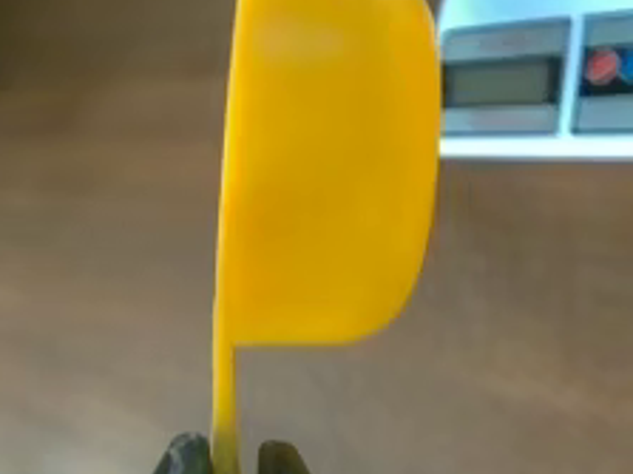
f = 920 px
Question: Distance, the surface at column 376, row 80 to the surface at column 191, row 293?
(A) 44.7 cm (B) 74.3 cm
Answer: A

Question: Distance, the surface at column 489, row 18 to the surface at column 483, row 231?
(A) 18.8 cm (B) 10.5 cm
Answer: B

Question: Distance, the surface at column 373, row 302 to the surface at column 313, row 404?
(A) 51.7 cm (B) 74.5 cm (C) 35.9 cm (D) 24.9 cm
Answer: C

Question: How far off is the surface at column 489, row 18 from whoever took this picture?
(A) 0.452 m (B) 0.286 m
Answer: A

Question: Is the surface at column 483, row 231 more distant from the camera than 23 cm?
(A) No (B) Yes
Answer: B

